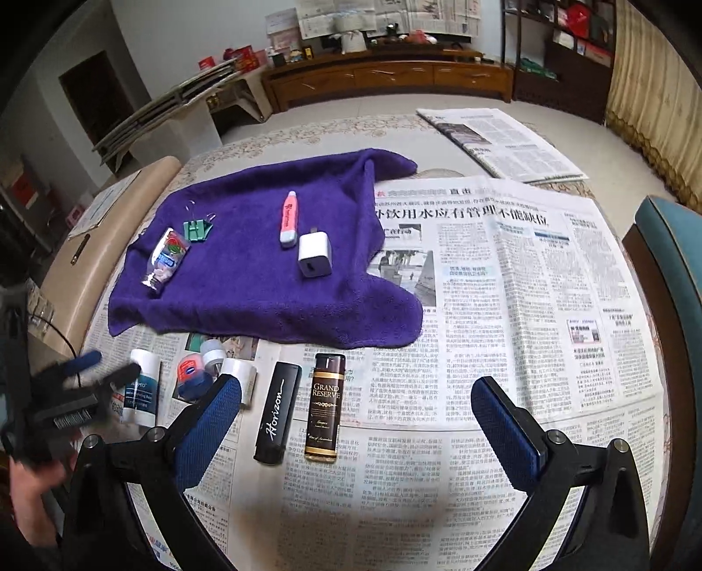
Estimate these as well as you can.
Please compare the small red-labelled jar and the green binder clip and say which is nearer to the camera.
the small red-labelled jar
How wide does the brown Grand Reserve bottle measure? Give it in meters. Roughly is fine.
0.02 metres
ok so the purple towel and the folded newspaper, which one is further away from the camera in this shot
the folded newspaper
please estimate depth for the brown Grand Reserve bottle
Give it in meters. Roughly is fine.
0.17 metres
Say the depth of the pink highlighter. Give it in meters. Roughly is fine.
0.27 metres
